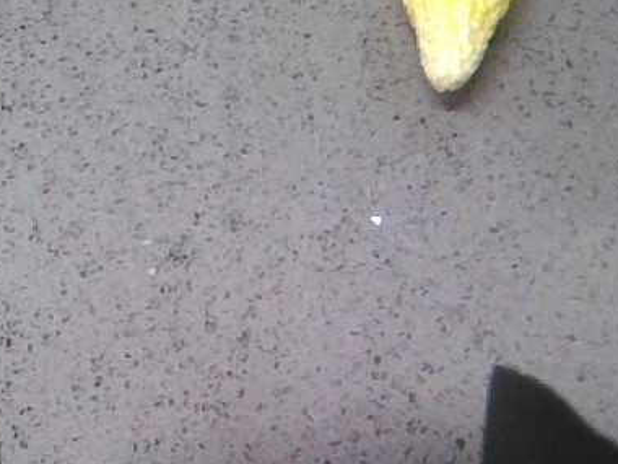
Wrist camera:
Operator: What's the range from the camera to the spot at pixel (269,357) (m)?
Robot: Approximately 0.250m.
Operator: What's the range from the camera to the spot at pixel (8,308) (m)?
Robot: Approximately 0.252m.
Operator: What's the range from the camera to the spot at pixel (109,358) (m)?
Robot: Approximately 0.247m.
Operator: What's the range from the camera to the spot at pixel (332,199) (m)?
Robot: Approximately 0.277m.
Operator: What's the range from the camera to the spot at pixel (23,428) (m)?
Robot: Approximately 0.235m.
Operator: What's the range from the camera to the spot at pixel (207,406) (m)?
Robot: Approximately 0.242m.
